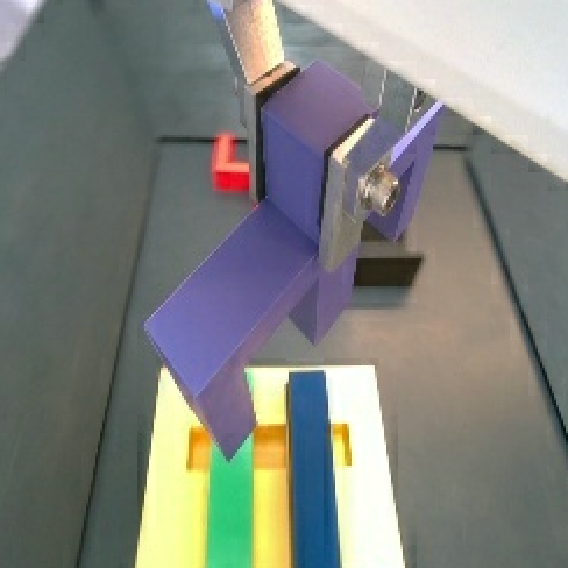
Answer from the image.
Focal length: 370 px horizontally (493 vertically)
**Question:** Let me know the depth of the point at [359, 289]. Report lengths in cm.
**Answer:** Estimated at 50.9 cm.

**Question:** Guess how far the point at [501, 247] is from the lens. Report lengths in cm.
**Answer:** The depth is 55.3 cm.

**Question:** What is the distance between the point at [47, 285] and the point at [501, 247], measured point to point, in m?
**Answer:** Approximately 0.612 m.

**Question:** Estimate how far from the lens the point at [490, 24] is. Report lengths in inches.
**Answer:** Looks like 2.4 in.

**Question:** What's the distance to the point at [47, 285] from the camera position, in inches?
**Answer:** About 15.5 in.

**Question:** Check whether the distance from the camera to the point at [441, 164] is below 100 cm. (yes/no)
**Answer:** Yes

